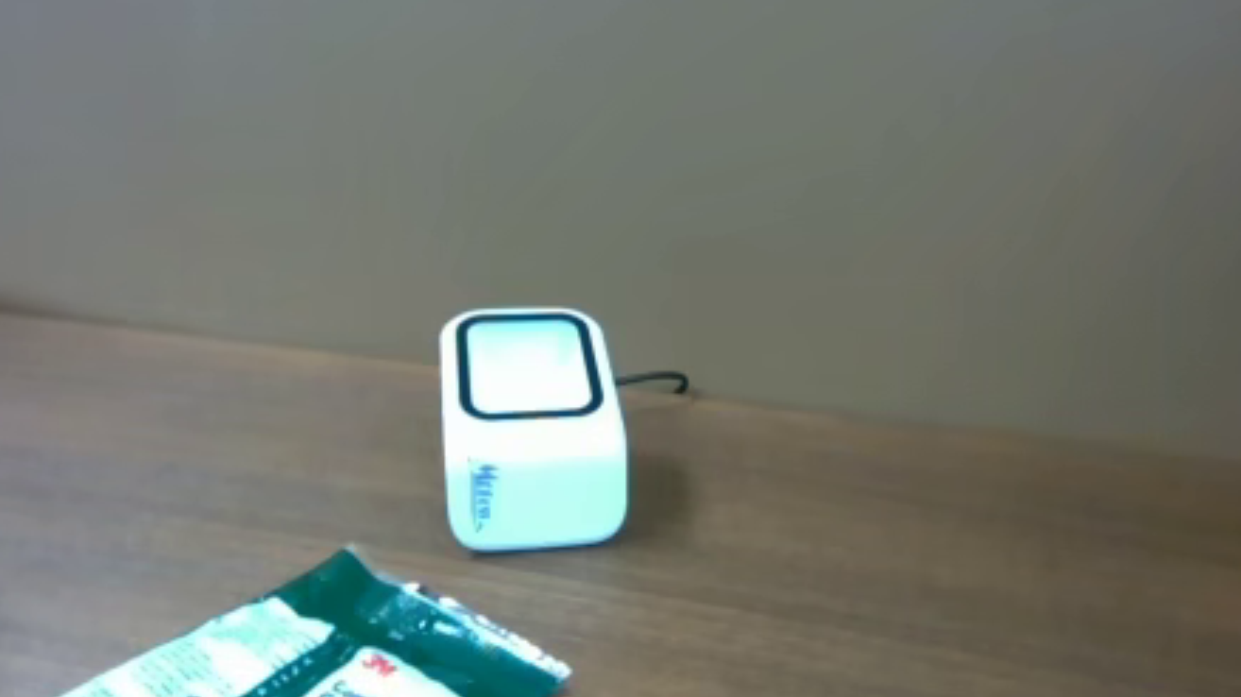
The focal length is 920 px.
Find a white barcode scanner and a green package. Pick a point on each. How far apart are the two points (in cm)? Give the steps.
White barcode scanner: at (536, 437), depth ≈ 44.6 cm
Green package: at (352, 678), depth ≈ 35.4 cm
Offset in the image plane ≈ 10.9 cm
Depth offset = 44.6 − 35.4 = 9.2 cm
Distance = √(offset in the image plane² + depth offset²) = √(10.9² + 9.2²) = 14.3 cm
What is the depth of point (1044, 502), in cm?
52.9
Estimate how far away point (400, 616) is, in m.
0.402
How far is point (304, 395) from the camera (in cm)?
61.6
